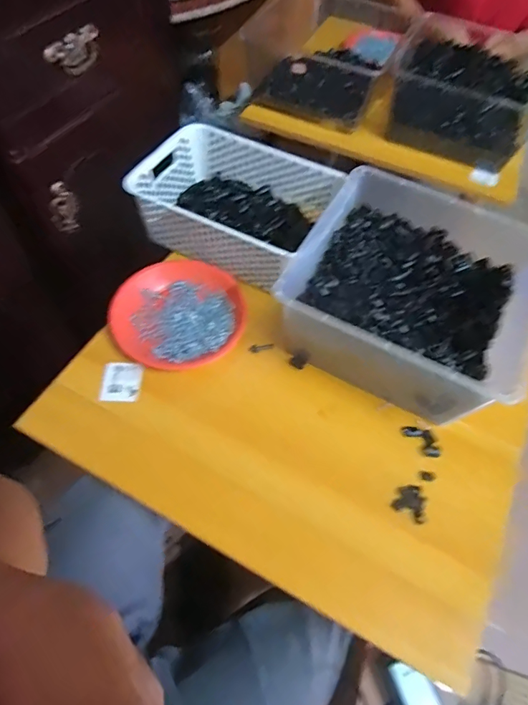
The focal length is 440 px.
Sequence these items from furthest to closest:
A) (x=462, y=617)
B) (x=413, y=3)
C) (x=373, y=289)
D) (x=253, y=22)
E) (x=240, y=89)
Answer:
1. (x=240, y=89)
2. (x=253, y=22)
3. (x=413, y=3)
4. (x=373, y=289)
5. (x=462, y=617)

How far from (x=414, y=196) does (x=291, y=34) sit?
115.9 centimetres

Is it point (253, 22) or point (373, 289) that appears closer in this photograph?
point (373, 289)

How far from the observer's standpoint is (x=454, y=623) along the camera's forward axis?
18.96 inches

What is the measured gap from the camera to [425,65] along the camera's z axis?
3.142ft

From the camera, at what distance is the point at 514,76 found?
961 millimetres

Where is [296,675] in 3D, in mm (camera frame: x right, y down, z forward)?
(42, 415, 562)

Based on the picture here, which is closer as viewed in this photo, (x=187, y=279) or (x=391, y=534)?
(x=391, y=534)

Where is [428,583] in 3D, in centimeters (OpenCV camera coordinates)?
(18.6, 26.1, 49.8)

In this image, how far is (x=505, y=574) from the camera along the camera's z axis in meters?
1.081

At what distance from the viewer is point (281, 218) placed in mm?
737

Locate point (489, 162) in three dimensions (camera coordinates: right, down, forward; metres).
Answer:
(0.466, -0.392, 0.905)

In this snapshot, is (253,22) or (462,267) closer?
(462,267)

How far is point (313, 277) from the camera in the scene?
620 mm

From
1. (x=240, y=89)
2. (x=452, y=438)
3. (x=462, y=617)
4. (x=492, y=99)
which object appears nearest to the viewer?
(x=462, y=617)

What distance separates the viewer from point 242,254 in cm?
64.8

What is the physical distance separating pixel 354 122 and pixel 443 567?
873 millimetres

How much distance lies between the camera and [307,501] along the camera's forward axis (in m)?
0.576

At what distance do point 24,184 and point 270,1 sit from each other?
1222 millimetres

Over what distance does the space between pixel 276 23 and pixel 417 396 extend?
1435 millimetres

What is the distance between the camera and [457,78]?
0.946 meters

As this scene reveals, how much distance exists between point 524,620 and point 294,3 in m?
1.821

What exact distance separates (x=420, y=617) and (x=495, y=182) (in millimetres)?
829
